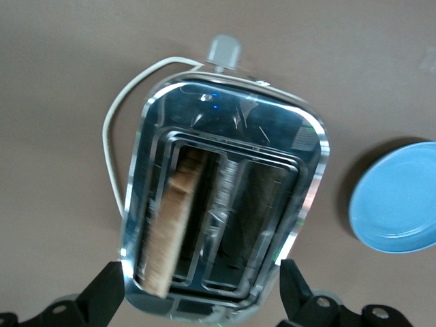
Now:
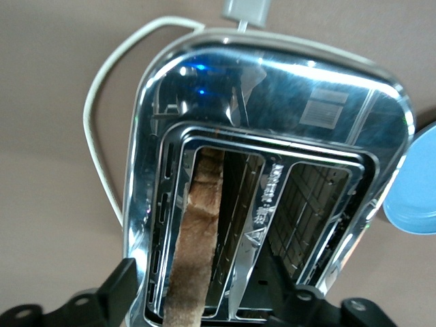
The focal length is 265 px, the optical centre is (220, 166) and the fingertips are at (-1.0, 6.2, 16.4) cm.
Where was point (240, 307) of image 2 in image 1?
[210, 281]
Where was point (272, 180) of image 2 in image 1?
[230, 172]
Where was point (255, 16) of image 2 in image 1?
[227, 64]
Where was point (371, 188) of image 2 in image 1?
[299, 183]
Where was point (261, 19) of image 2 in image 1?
[233, 65]
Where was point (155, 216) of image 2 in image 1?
[147, 191]
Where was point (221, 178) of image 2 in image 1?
[197, 172]
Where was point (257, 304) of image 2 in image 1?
[224, 280]
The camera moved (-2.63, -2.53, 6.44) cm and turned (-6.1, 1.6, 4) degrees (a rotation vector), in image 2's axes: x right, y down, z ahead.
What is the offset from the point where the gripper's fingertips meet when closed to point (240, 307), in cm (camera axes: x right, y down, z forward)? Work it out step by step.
In image 1: (210, 281)
Lens distortion: small
With the camera's turn undone = (210, 281) rotated by (6.1, -1.6, -4) degrees = (210, 250)
Parallax in y = 250 - 307 = -57 px
Pixels from centre = 250 - 166 = 84 px
Depth = (focal length * move down - pixels from centre * move ahead) / parallax = (265 * (-2.53) - 84 * 6.44) / (-57) = (-670.45 - 540.96) / (-57) = -1211.41 / (-57) = 21.3 cm
Right of the camera ~ 1.7 cm
Down from the camera ~ 11.5 cm
Offset = (right, down, depth) - fingertips = (1.7, 11.5, 21.3) - (-1.0, 6.2, 16.4) = (2.7, 5.3, 4.9) cm
If I closed now, would that point be between the fingertips? no
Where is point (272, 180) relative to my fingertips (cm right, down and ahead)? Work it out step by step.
In image 1: (230, 172)
Lens distortion: small
With the camera's turn undone = (230, 172) rotated by (6.1, -1.6, -4) degrees = (222, 143)
Parallax in x = 222 - 272 = -50 px
Pixels from centre = 222 - 220 = 2 px
Depth = (focal length * move right - pixels from centre * move ahead) / parallax = (265 * (-2.63) - 2 * 6.44) / (-50) = (-696.95 - 12.88) / (-50) = -709.83 / (-50) = 14.2 cm
Right of the camera = (x - centre x) * depth / focal length = (272 - 220) * 14.2 / 265 = 2.8 cm
Down from the camera = (y - centre y) * depth / focal length = (180 - 166) * 14.2 / 265 = 0.8 cm
Offset = (right, down, depth) - fingertips = (2.8, 0.8, 14.2) - (-1.0, 6.2, 16.4) = (3.8, -5.4, -2.2) cm
If I closed now, would that point be between the fingertips? no
